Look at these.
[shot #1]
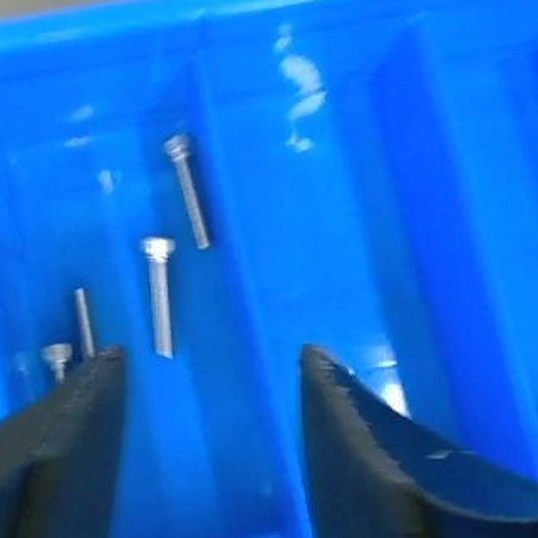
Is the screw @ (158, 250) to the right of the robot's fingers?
No.
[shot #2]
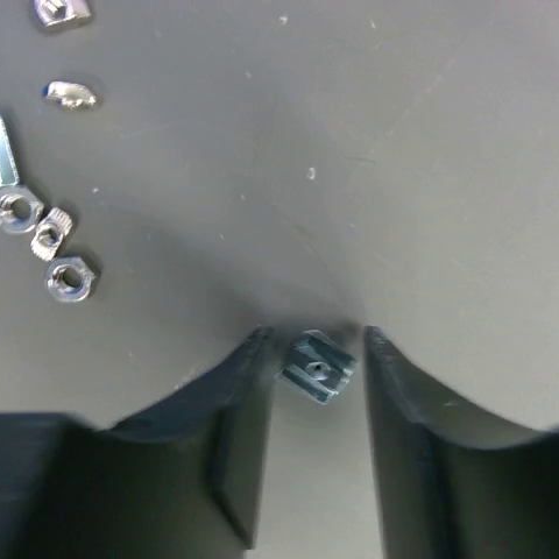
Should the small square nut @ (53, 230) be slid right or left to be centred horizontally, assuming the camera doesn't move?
Right.
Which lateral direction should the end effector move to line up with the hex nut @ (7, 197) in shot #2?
Left.
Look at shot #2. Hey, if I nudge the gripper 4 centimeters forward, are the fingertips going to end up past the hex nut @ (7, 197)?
Yes.
